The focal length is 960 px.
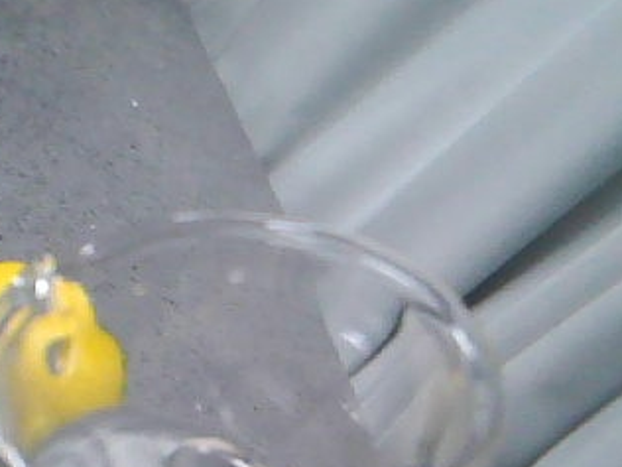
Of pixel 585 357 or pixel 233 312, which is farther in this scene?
pixel 585 357

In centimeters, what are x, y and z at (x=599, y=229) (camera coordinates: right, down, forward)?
(17.7, -0.2, 61.5)

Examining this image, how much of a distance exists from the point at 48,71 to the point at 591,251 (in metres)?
0.34

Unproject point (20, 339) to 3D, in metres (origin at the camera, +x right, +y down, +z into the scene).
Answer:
(-0.030, 0.011, 0.097)

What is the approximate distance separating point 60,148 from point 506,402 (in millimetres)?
301

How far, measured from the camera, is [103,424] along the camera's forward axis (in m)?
0.11

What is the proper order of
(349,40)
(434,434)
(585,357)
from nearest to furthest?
(434,434) → (585,357) → (349,40)

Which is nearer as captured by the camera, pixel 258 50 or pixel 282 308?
pixel 282 308

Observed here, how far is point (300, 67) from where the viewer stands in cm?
75.9

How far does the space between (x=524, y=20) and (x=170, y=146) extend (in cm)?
26.1

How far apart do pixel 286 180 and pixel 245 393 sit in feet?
2.05

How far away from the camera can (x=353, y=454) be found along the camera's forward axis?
0.14 metres

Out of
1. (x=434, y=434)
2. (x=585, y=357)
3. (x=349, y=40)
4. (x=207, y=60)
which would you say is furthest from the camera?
(x=207, y=60)

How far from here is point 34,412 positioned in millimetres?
99

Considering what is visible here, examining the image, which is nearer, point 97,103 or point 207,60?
point 97,103

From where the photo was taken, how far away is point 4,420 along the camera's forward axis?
0.306ft

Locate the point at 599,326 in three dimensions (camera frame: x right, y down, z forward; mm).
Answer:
(161, 52, 557)

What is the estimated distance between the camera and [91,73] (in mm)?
629

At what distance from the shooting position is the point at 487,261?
0.63m

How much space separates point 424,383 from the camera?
15.2cm

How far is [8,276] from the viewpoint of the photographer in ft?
1.03

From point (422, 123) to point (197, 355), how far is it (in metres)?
0.60

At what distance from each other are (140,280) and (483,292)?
1.832 ft
